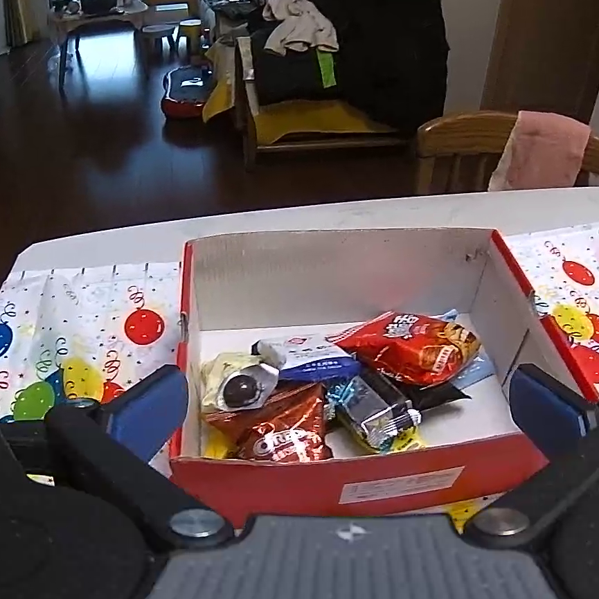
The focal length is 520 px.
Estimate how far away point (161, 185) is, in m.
2.058
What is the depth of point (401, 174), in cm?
223.5
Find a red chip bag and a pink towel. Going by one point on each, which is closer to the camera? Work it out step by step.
Red chip bag: pixel (415, 348), depth ≈ 39.6 cm
Pink towel: pixel (546, 145), depth ≈ 92.7 cm
Compare the depths: 39.6 < 92.7
Closer to the camera: red chip bag
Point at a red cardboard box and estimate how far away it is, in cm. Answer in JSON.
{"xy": [253, 286], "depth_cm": 45.9}
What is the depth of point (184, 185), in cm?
207.2
